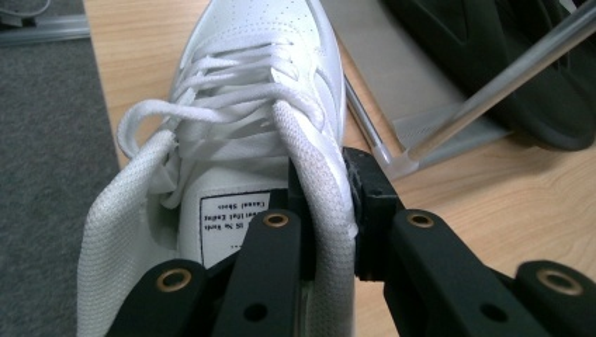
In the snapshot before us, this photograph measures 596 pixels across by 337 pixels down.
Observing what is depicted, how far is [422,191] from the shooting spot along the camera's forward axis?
236mm

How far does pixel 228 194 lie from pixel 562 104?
31.3cm

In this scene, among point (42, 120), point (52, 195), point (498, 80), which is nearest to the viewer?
point (498, 80)

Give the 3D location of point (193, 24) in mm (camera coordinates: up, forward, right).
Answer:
(117, 246, -85)

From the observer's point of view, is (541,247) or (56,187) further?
(56,187)

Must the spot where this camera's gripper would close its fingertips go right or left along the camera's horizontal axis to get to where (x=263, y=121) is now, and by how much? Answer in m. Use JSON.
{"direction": "left", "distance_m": 0.021}

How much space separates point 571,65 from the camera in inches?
11.78

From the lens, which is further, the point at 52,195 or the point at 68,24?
the point at 68,24

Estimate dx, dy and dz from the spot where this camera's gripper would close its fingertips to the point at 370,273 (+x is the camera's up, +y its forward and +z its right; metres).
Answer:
(-0.026, -0.029, 0.010)

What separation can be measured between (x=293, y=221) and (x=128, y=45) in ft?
0.723

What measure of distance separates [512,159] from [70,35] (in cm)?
122.1

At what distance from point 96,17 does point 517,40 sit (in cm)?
37.1

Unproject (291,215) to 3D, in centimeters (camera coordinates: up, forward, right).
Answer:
(-1.2, 7.6, -0.2)

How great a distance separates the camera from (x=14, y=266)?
689 millimetres

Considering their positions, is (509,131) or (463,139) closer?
(463,139)

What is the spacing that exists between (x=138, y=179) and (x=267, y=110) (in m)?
0.044

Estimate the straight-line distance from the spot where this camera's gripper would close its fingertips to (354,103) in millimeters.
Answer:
149

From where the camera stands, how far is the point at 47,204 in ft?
2.476

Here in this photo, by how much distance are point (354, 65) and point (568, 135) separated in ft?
0.615

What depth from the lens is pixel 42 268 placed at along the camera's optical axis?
27.52 inches

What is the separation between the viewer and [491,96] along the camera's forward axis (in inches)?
5.58

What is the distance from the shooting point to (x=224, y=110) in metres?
0.101

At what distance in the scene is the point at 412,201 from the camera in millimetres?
230

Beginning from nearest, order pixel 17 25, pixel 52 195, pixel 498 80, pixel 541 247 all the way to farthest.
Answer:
pixel 498 80 < pixel 541 247 < pixel 52 195 < pixel 17 25

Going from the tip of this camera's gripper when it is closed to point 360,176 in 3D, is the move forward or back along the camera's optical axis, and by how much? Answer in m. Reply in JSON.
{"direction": "back", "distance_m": 0.022}

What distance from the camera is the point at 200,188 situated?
4.10 inches

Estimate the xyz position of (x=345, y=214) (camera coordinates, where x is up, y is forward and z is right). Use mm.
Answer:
(-12, 80, 12)
